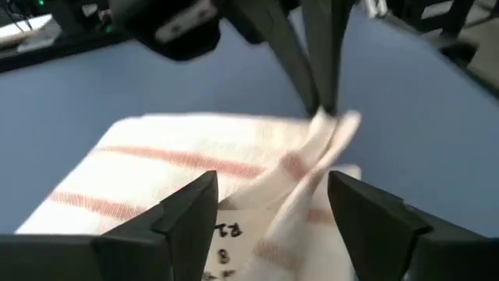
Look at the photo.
Q: how far to the sewn label from gripper tips in each direction
Options: left by 1 inch, then up by 1 inch, then forward by 0 inches | left by 1 inch, then down by 1 inch, then forward by 0 inches
A: left by 1 inch, then down by 1 inch, then forward by 0 inches
Q: Compute the distance along the gripper's forward axis from the finger tips to the red-striped white towel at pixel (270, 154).
Options: 2 inches | 1 inch | 3 inches
A: 2 inches
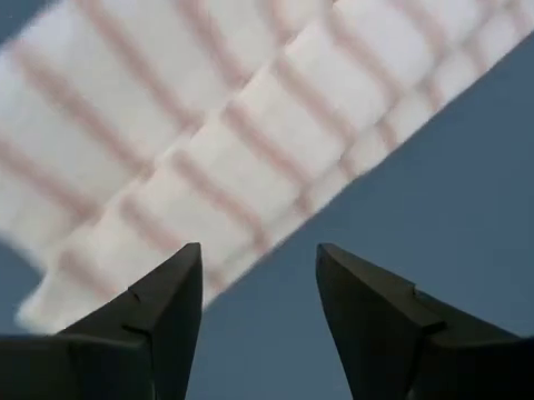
Q: how far to the red-striped white towel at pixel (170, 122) from gripper tips in each direction
Options: left by 1 inch, then up by 1 inch, then forward by 3 inches | right by 1 inch, then up by 1 inch, then forward by 3 inches | right by 1 inch, then down by 1 inch, then forward by 3 inches | left by 1 inch, then down by 1 inch, then forward by 3 inches
A: left by 1 inch, then up by 1 inch, then forward by 3 inches
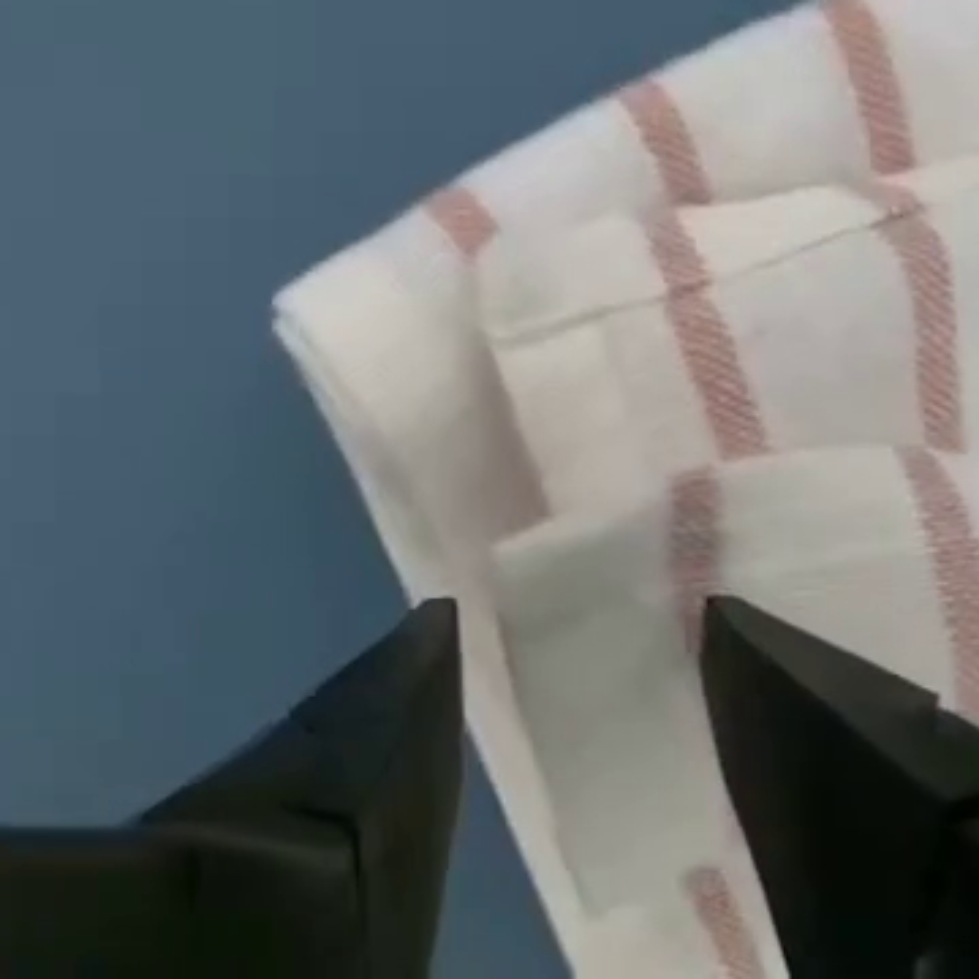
Q: how far to the red-striped white towel at pixel (860, 91) from gripper tips in each direction
Options: right by 2 inches, then up by 3 inches, then forward by 2 inches | right by 2 inches, then down by 3 inches, then forward by 2 inches | left by 2 inches, then up by 3 inches, then forward by 2 inches | left by 2 inches, then down by 3 inches, then forward by 2 inches
A: right by 2 inches, then up by 3 inches, then forward by 2 inches
